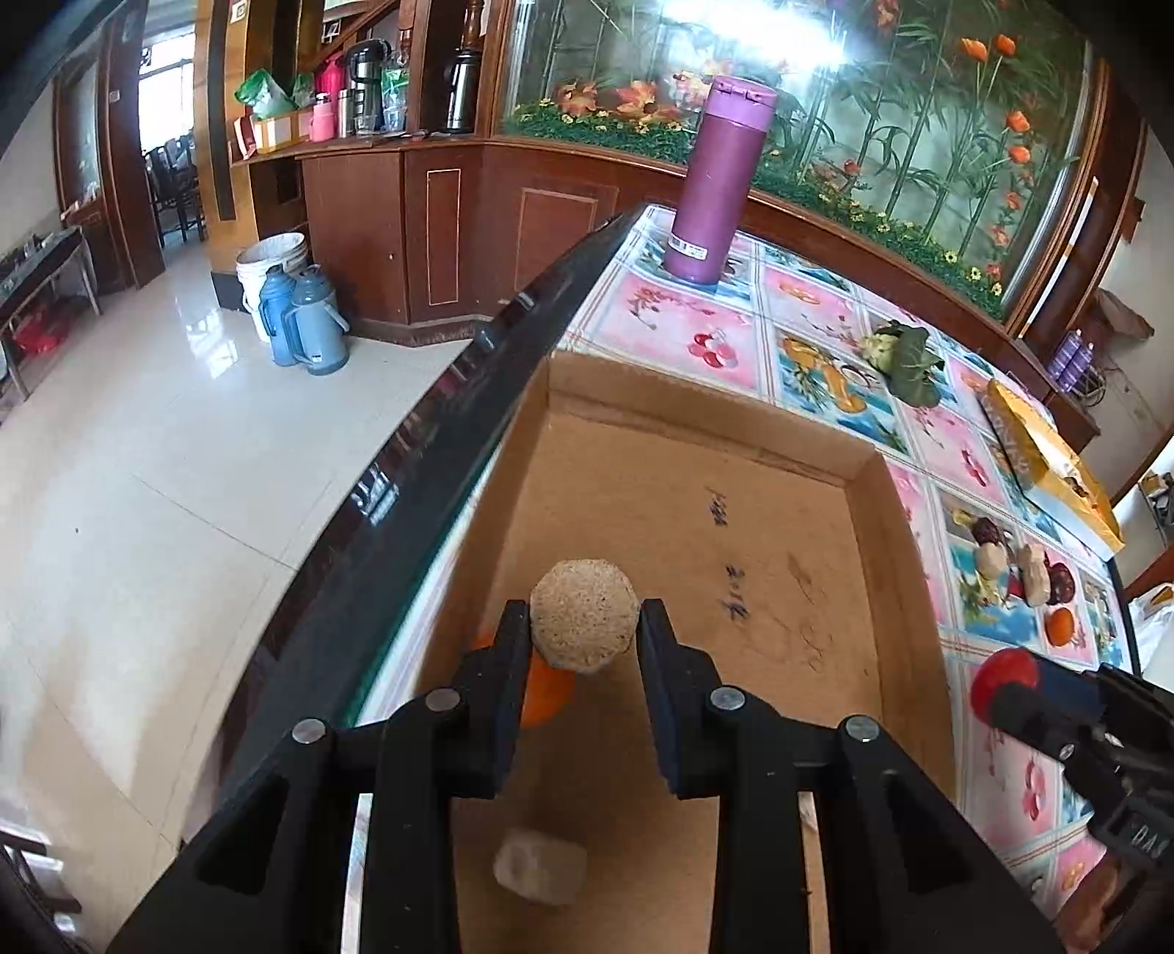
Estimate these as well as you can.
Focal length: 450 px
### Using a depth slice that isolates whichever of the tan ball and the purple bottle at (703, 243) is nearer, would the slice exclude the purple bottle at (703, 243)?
yes

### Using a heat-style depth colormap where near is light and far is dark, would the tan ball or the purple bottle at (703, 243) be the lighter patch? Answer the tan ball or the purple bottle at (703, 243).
the tan ball

